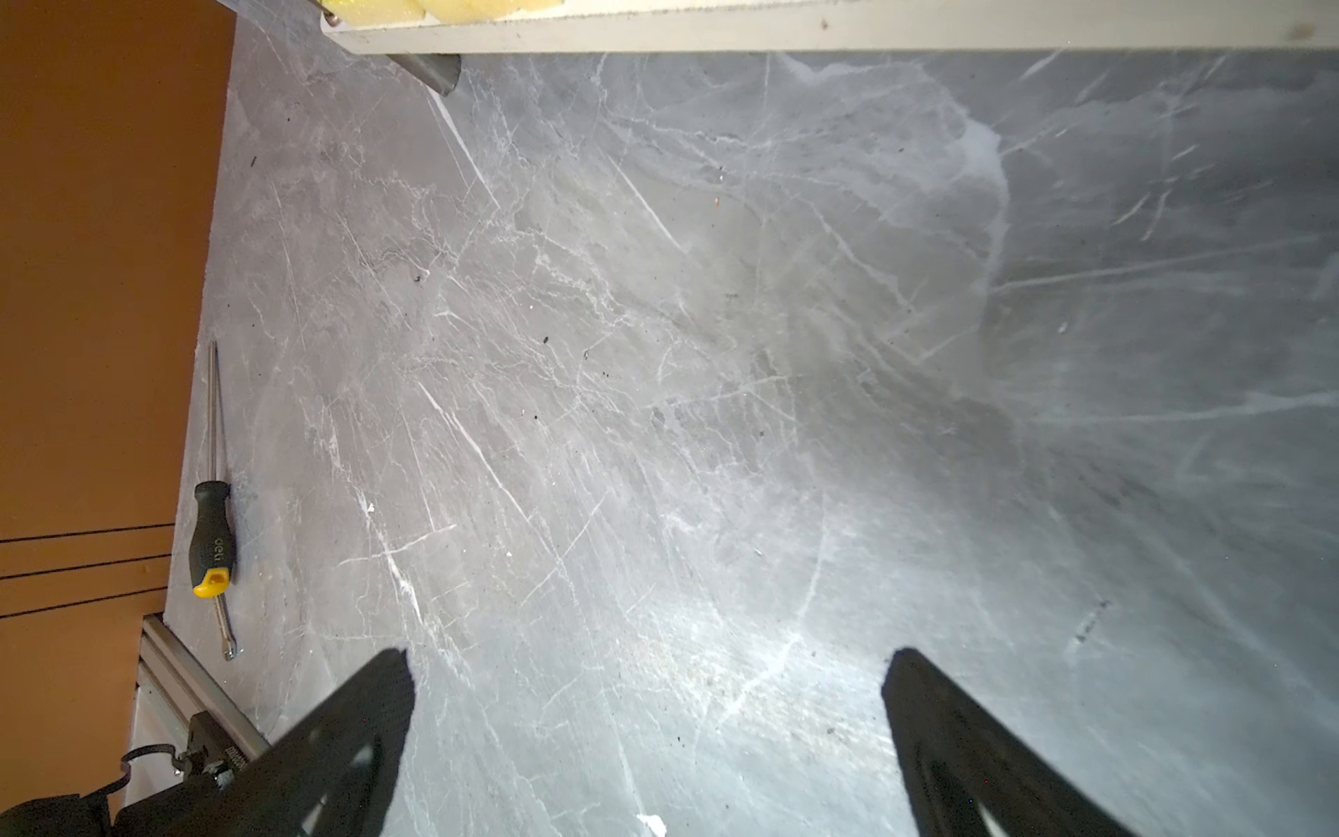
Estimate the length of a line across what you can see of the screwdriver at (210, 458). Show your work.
Actual size ≈ 25.5 cm
Edge pixels: (210, 341), (212, 598)
Size in the image = √((212 - 210)² + (598 - 341)²) = 257 px
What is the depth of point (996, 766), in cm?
6.5
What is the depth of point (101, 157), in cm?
48.9
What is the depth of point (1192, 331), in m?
0.12
